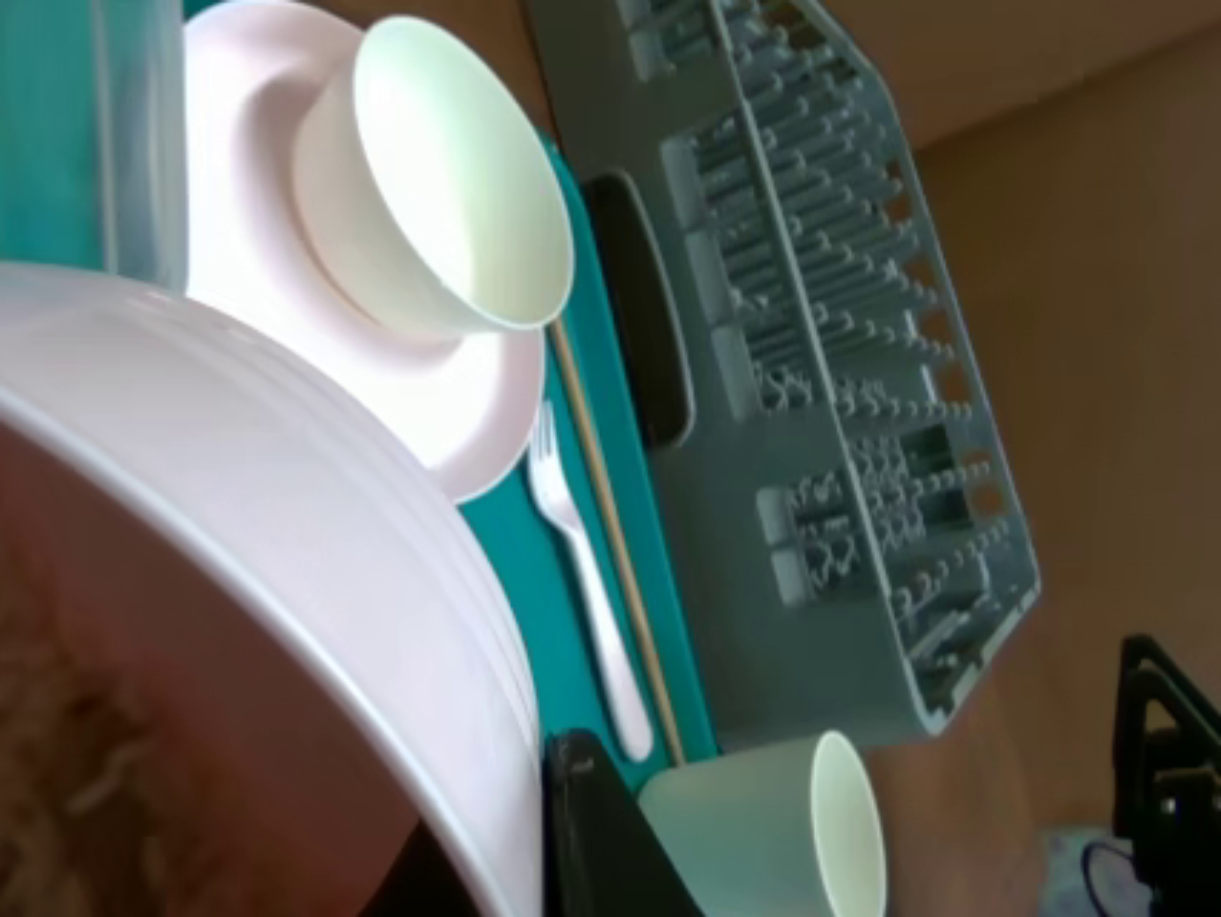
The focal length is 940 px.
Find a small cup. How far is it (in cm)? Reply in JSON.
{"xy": [428, 193], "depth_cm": 36.2}
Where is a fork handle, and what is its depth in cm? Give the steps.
Position in the image: (631, 723)
Endpoints: (572, 533), (641, 758)
Size in pixels = sqrt((641 - 572)**2 + (758 - 533)**2) = 235 px
True size ~ 10.1 cm
Depth = focal length * true size / size in pixels = 940 * 10.1 / 235 = 40.4 cm
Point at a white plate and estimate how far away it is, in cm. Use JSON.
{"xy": [448, 391], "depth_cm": 35.5}
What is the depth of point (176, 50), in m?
0.17
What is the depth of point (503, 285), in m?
0.37
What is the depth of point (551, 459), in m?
0.40
